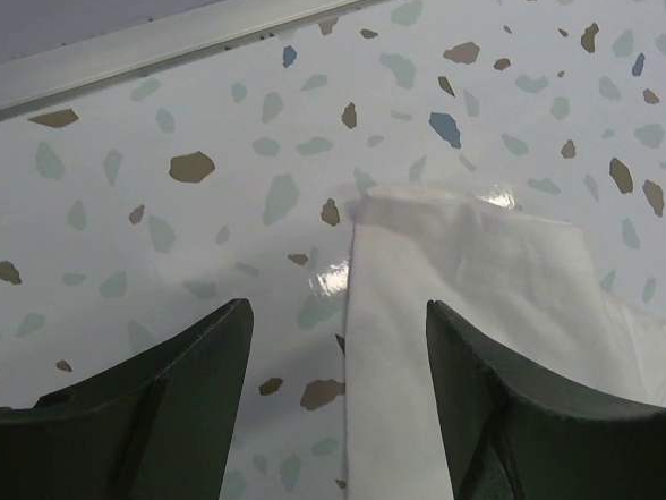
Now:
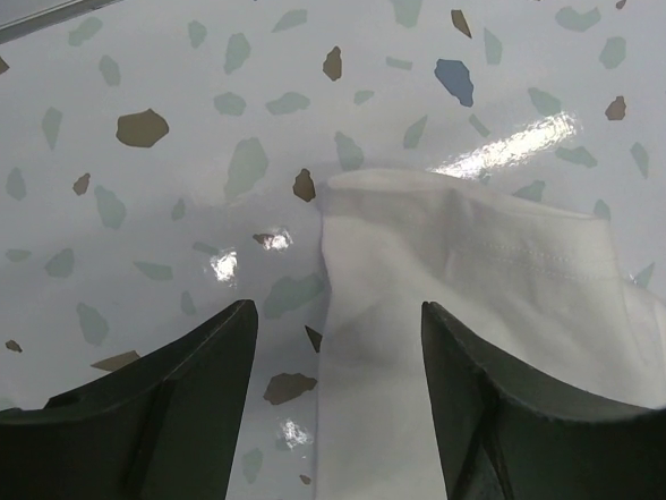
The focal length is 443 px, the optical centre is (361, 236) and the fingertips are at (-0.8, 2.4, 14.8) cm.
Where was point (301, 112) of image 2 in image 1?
[326, 153]
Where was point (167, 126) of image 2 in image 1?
[213, 165]
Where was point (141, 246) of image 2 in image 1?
[188, 268]
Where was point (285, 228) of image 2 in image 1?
[316, 249]
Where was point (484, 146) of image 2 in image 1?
[472, 179]
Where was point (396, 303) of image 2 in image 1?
[414, 308]
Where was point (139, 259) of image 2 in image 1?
[186, 278]
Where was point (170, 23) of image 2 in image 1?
[216, 84]
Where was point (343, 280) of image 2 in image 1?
[370, 288]
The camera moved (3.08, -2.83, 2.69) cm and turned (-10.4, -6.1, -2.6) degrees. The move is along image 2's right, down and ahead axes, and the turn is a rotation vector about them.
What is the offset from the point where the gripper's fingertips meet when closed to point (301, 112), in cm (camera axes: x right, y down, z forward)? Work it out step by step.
Match in image 1: (326, 153)
Lens distortion: small
Corrected for the turn = (326, 153) rotated by (10.4, 6.1, 2.6) degrees = (379, 66)
Parallax in x = 379 - 301 = 78 px
Pixels from centre = 379 - 361 = 18 px
Depth = (focal length · move right - pixels from centre · move ahead) / parallax = (443 · 3.08 - 18 · 2.69) / 78 = (1364.44 - 48.42) / 78 = 1316.02 / 78 = 16.9 cm
Right of the camera = (x - centre x) · depth / focal length = (301 - 361) · 16.9 / 443 = -2.3 cm
Down from the camera = (y - centre y) · depth / focal length = (112 - 236) · 16.9 / 443 = -4.7 cm
Offset = (right, down, depth) - fingertips = (-2.3, -4.7, 16.9) - (-0.8, 2.4, 14.8) = (-1.5, -7.1, 2.1) cm
Between the fingers? no
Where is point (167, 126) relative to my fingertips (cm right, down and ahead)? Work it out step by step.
Match in image 1: (213, 165)
Lens distortion: small
Corrected for the turn = (213, 165) rotated by (10.4, 6.1, 2.6) degrees = (263, 77)
Parallax in x = 263 - 167 = 96 px
Pixels from centre = 263 - 361 = -98 px
Depth = (focal length · move right - pixels from centre · move ahead) / parallax = (443 · 3.08 - (-98) · 2.69) / 96 = (1364.44 - (-263.62)) / 96 = 1628.06 / 96 = 17.0 cm
Right of the camera = (x - centre x) · depth / focal length = (167 - 361) · 17.0 / 443 = -7.4 cm
Down from the camera = (y - centre y) · depth / focal length = (126 - 236) · 17.0 / 443 = -4.2 cm
Offset = (right, down, depth) - fingertips = (-7.4, -4.2, 17.0) - (-0.8, 2.4, 14.8) = (-6.6, -6.6, 2.2) cm
Between the fingers? no
